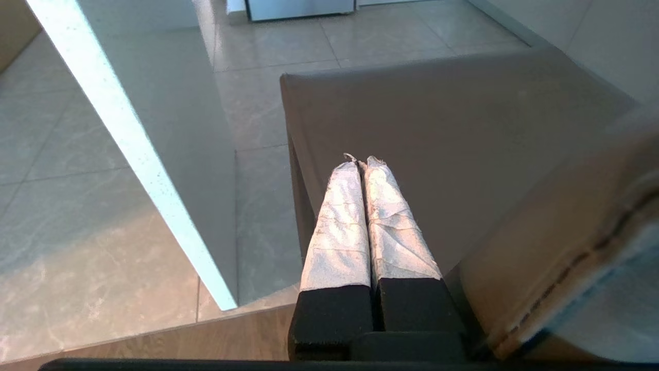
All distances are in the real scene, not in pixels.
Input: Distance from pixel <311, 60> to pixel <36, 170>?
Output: ~1.193 metres
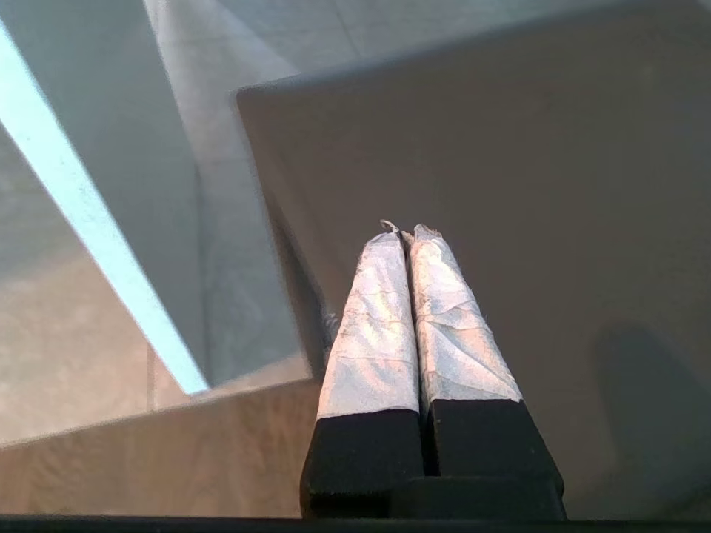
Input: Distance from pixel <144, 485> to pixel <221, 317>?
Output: ~0.307 metres
